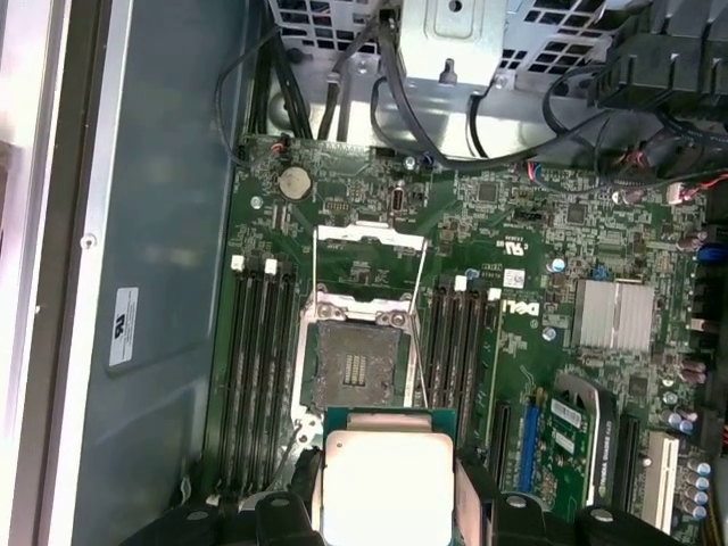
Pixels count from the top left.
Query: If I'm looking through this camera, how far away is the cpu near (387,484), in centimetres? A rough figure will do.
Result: 15
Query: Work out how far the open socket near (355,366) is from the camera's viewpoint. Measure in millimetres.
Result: 286
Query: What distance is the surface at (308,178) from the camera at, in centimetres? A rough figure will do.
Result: 29
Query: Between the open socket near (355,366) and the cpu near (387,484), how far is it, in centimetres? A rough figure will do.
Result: 14
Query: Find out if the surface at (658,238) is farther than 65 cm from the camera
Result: No.
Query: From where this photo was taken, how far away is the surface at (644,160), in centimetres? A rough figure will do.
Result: 28
